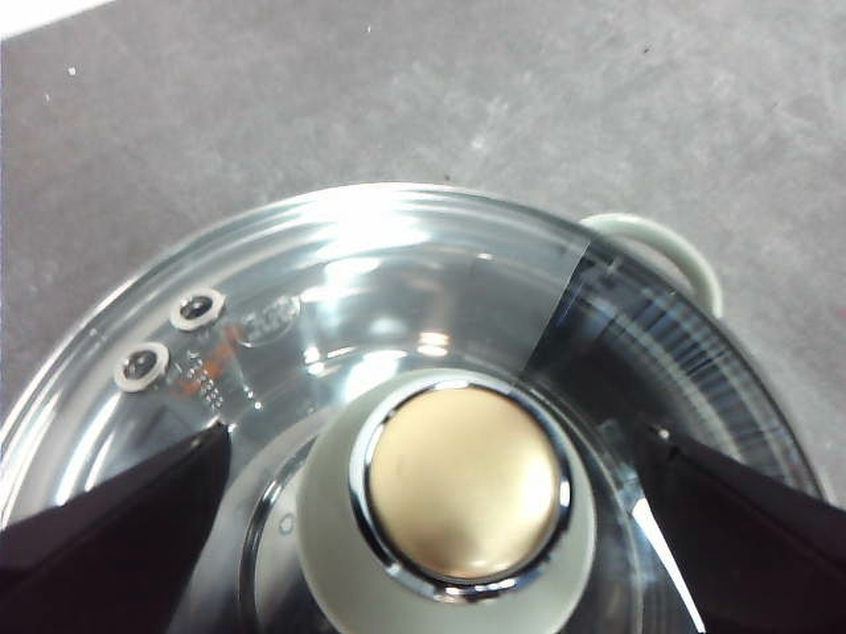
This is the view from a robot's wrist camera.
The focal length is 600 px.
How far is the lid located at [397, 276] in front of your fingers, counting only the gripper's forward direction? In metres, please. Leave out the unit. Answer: 0.106
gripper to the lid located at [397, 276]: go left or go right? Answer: left
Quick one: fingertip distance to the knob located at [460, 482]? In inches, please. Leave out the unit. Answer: 0.6
